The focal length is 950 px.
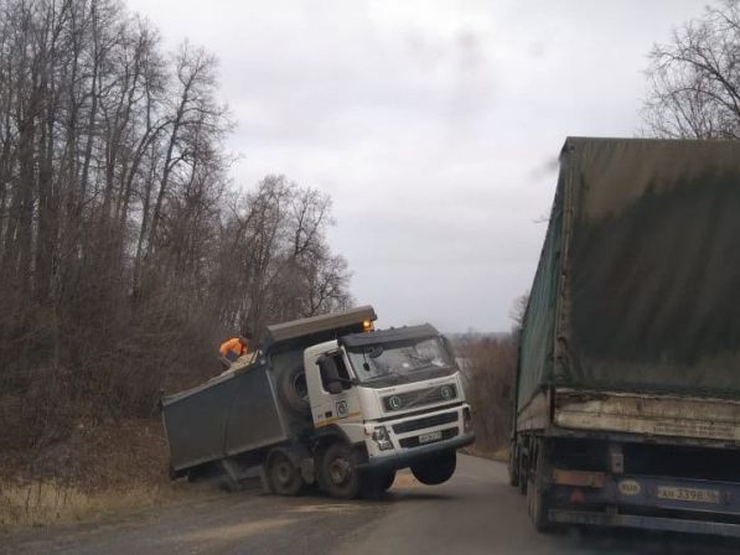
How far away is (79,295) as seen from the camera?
994 inches

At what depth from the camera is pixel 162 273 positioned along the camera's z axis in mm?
29424

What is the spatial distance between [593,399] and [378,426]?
645 cm

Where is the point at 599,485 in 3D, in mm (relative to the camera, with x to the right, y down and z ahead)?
(2105, 1906, 8665)

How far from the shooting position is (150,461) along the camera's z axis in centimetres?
2146

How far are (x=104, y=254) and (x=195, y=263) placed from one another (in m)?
10.1

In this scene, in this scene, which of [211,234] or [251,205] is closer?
[211,234]

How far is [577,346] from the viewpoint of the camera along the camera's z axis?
8.72 m

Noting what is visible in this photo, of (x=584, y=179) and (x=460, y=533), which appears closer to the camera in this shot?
(x=584, y=179)

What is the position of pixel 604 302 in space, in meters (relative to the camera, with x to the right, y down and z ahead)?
(2.17, 0.24, 8.73)

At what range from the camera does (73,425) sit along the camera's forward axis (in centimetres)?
2336

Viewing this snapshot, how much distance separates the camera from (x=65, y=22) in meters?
30.8

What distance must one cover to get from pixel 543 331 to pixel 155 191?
98.1 feet

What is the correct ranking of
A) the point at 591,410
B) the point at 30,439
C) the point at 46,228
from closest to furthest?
the point at 591,410
the point at 30,439
the point at 46,228

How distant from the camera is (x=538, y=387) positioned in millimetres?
9438

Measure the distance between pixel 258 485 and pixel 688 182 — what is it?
10779 mm

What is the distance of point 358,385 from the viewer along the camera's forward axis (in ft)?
48.4

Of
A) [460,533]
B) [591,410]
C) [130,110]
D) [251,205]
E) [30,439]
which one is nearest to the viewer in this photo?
[591,410]

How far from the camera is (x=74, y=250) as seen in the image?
82.3 ft

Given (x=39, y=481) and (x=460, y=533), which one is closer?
(x=460, y=533)

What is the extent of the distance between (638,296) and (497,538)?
3333 millimetres

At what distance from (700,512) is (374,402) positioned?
22.0 feet

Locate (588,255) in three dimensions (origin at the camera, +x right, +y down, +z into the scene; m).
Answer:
(2.03, -0.20, 8.78)
